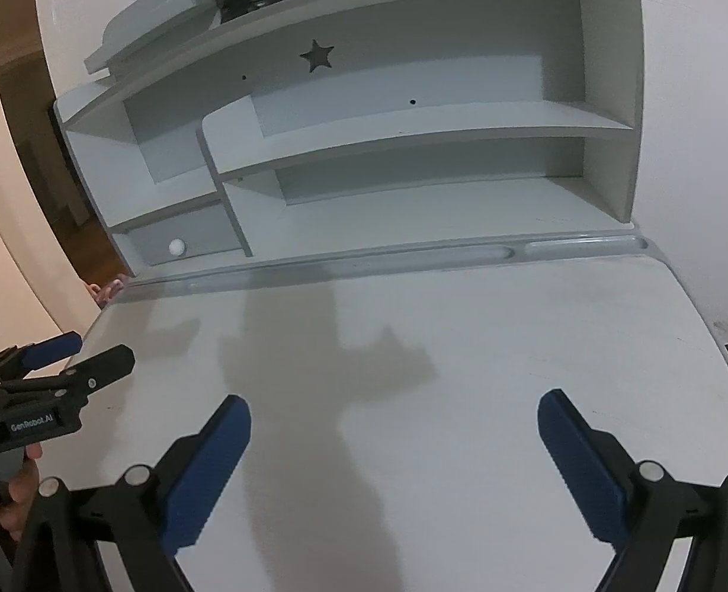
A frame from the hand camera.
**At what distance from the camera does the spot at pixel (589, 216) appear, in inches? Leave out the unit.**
15

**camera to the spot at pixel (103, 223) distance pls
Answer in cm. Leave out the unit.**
48

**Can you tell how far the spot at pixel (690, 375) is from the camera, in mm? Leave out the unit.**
197

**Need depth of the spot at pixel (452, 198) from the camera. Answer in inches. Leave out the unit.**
19

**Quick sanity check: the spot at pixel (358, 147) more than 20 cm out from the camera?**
Yes

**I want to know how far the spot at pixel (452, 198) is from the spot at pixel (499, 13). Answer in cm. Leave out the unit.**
27

